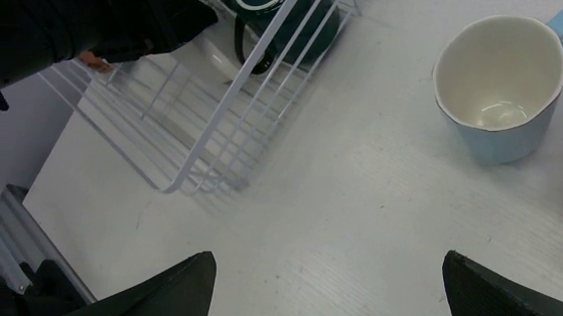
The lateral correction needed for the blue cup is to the right.
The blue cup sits 315mm from the camera.
